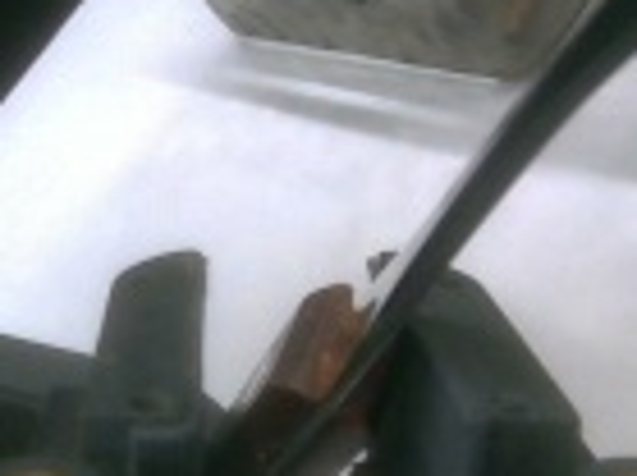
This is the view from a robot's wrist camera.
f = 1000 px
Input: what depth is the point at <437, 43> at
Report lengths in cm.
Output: 28.2
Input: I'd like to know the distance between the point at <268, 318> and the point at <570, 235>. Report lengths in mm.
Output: 86
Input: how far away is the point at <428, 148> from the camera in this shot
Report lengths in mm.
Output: 280
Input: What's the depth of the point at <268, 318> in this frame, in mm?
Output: 278
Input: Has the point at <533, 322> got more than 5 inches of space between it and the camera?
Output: Yes
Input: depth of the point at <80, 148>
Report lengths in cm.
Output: 40.5
